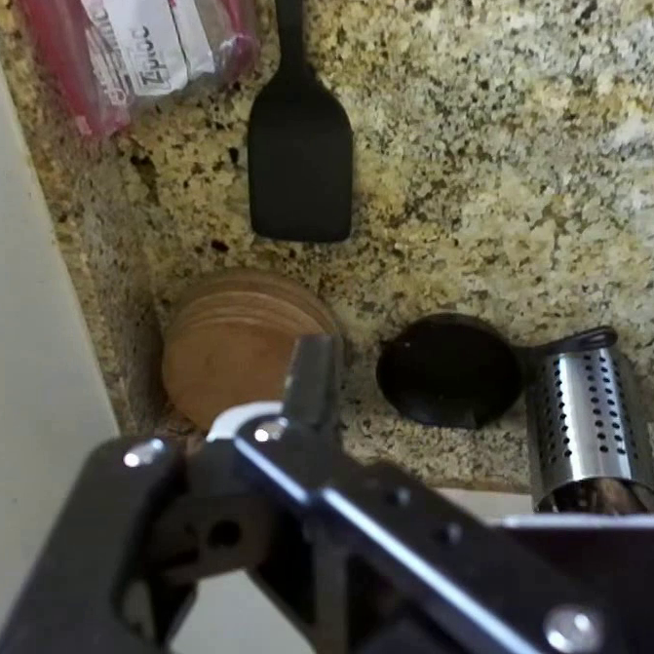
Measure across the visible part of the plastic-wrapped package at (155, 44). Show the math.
Physical size ≈ 17.0 cm
Opposite edges: (37, 44), (257, 44)
Apparent size = 257 − 37 = 220 px
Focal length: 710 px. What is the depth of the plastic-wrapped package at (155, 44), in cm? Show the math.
Distance = focal length × physical size / apparent size = 710 × 17.0 / 220 = 54.9 cm
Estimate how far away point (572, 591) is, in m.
0.074
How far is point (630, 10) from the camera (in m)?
0.565
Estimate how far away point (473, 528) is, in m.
0.087
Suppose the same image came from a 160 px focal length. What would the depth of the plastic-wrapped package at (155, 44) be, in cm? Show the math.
Distance = focal length × physical size / apparent size = 160 × 17.0 / 220 = 12.4 cm
